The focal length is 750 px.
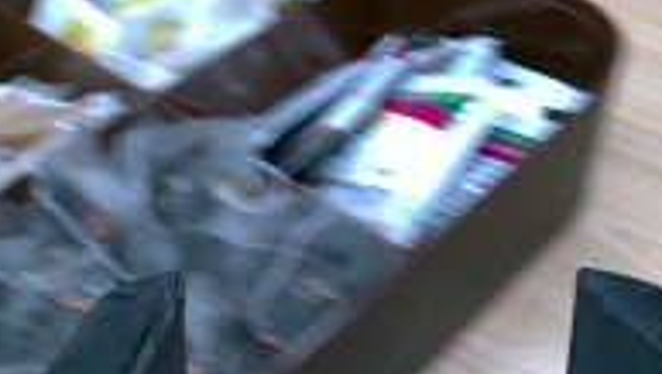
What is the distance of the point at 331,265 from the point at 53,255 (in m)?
0.086

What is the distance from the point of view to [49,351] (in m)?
0.201

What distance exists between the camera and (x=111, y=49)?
29.9 centimetres

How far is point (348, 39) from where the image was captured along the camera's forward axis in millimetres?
337

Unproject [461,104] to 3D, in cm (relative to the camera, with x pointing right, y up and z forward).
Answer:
(4.3, 2.7, 25.5)

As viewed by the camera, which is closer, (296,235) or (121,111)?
(296,235)

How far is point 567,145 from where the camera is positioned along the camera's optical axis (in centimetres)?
23.8

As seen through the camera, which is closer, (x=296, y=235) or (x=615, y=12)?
(x=296, y=235)

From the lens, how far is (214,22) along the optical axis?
31.4 centimetres

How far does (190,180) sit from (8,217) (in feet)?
0.195

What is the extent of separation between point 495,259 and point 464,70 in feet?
0.250

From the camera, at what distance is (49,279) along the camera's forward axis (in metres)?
0.213

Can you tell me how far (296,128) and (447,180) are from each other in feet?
0.183

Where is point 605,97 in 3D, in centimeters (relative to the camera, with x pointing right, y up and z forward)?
(8.9, 2.8, 24.7)

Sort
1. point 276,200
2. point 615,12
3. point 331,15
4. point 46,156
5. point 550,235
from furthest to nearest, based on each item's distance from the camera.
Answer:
point 615,12 > point 331,15 > point 550,235 > point 46,156 > point 276,200

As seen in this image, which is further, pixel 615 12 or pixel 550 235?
pixel 615 12

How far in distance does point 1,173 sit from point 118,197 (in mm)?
45

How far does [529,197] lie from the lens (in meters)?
0.231

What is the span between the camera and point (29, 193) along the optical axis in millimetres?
239

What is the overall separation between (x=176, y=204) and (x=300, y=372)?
0.077m

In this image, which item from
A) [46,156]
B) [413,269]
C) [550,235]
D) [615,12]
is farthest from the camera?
[615,12]

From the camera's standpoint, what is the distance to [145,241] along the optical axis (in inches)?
8.60

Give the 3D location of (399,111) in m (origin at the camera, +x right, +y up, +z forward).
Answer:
(0.024, 0.026, 0.264)
